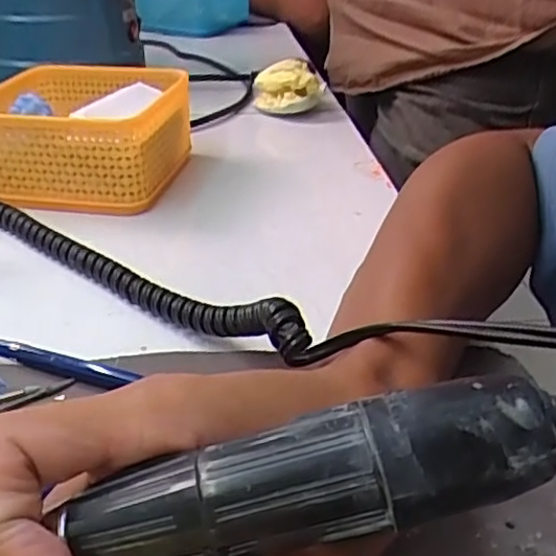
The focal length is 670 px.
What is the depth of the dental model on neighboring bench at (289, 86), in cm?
62.7
